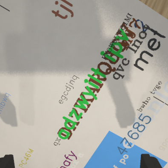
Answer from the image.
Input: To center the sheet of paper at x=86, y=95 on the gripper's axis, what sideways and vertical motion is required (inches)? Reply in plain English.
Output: The planar move that aligns the end effector with the sheet of paper is 0.2 inches right and 1.7 inches up.
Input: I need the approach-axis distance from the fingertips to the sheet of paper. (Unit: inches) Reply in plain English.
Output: Projected onto the approach axis, the distance from the fingertips to the sheet of paper comes to 1.7 inches.
